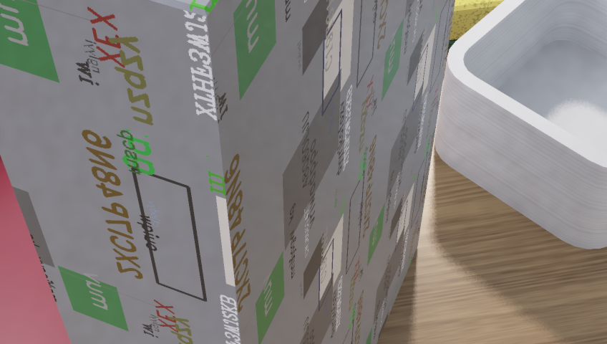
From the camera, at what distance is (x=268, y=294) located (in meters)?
0.239

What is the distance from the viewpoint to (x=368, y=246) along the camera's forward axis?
0.357 metres

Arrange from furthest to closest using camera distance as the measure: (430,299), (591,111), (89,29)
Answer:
(591,111)
(430,299)
(89,29)

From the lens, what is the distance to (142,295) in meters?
0.231

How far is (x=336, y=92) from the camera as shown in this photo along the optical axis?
0.791 feet

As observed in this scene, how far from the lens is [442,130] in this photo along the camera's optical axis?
1.713 feet

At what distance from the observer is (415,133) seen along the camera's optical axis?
1.245 feet

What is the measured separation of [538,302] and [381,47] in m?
0.244

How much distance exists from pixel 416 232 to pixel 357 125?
8.19 inches

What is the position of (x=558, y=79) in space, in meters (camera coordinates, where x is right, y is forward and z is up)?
(0.146, 0.568, 0.053)

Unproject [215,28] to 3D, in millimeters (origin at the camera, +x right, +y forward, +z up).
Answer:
(-14, 155, 22)

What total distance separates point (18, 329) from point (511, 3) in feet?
0.973

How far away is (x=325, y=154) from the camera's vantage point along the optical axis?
0.821 feet

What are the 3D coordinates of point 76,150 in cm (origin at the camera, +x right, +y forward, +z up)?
(-4.4, 19.4, 0.4)

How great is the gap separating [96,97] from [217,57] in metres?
0.030

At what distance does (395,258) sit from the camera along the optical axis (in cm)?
43.4

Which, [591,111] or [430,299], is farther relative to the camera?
[591,111]

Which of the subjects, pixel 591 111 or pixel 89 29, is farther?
pixel 591 111

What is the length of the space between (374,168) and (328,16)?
11.3 centimetres

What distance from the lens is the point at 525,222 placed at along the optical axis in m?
0.508

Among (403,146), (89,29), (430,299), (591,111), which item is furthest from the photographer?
(591,111)

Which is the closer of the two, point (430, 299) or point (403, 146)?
point (403, 146)

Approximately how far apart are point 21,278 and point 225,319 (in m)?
0.289
